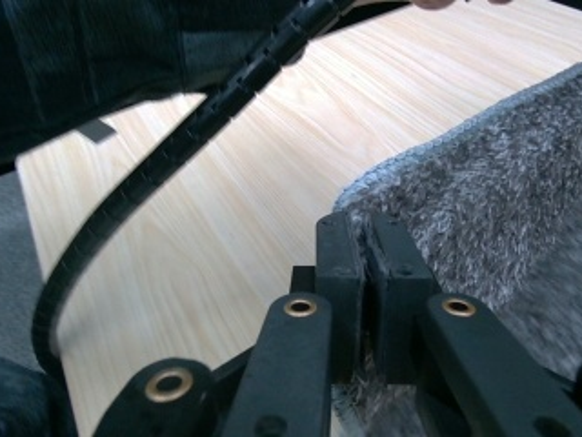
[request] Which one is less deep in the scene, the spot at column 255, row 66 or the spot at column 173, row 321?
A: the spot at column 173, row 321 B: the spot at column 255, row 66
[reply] B
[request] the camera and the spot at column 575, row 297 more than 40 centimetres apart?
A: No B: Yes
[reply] A
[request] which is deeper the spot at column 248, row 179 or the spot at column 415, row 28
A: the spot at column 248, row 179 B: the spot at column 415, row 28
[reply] B
